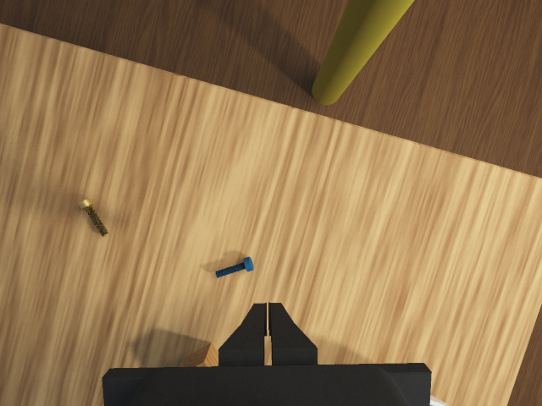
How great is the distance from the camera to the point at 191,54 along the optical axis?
90.8 centimetres

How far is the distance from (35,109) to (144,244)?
0.14 metres

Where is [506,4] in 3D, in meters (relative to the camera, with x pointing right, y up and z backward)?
(0.726, 0.611, -0.901)

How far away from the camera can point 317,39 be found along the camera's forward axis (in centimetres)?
90.6

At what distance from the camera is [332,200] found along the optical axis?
240mm

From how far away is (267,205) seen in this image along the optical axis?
241 mm

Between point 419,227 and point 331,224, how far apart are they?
0.07 meters

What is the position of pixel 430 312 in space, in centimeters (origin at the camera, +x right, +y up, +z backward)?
(13.4, -9.2, -24.6)

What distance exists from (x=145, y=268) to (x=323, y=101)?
78.1 centimetres

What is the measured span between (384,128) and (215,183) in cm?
82.2

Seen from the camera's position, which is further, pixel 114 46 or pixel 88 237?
pixel 114 46

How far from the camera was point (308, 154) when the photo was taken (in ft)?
0.78

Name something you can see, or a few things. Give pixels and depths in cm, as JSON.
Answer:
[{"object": "bolt", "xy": [236, 268], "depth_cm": 23.5}]

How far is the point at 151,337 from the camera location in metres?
0.25

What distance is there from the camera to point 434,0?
2.952 feet

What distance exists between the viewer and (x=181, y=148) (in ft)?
0.78

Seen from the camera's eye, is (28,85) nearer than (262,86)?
Yes
